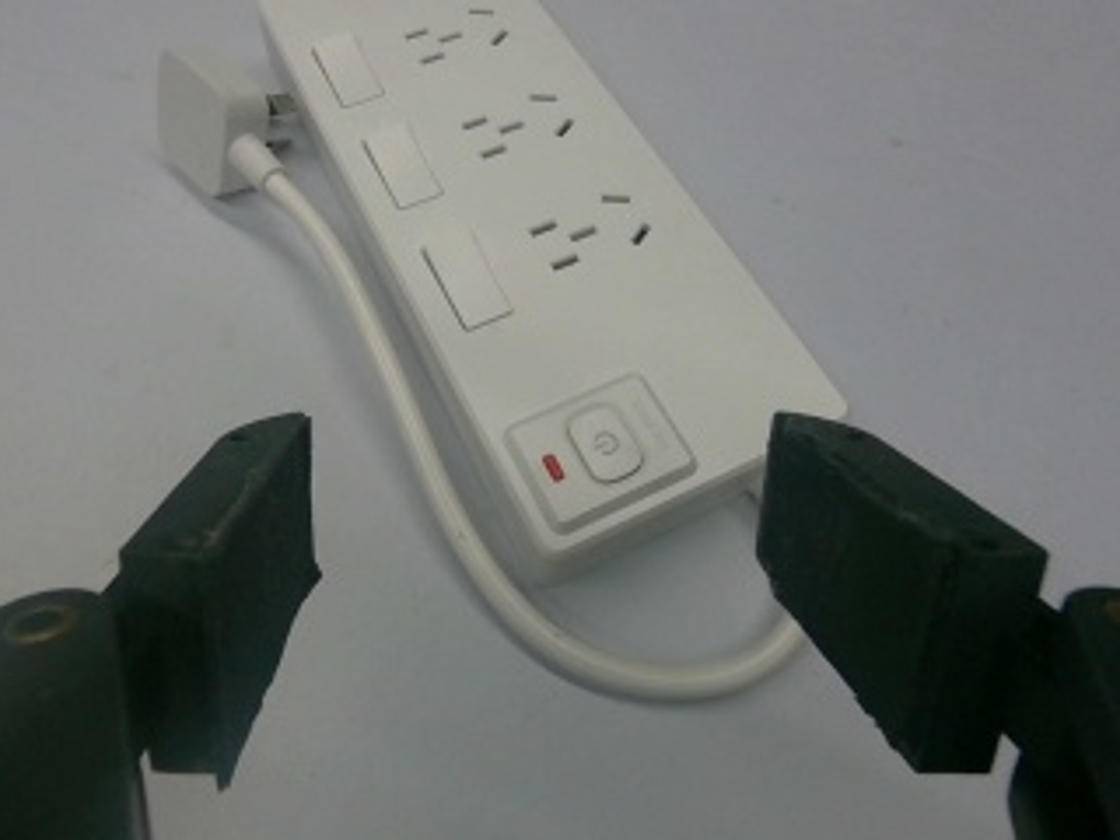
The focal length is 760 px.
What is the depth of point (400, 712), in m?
0.18
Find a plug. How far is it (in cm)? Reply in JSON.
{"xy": [218, 110], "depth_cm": 21.9}
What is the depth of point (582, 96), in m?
0.23
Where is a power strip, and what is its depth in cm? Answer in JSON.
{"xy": [614, 358], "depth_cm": 19.1}
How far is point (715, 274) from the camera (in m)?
0.20
